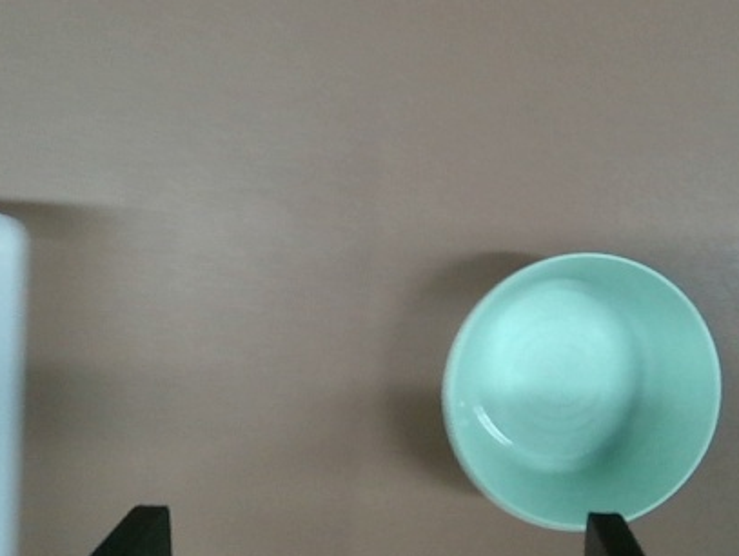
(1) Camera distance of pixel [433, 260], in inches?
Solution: 13.2 in
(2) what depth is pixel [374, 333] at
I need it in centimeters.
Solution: 33.7 cm
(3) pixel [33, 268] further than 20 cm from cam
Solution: yes
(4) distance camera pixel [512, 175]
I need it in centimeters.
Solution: 33.3 cm
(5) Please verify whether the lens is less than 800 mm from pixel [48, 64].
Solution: yes
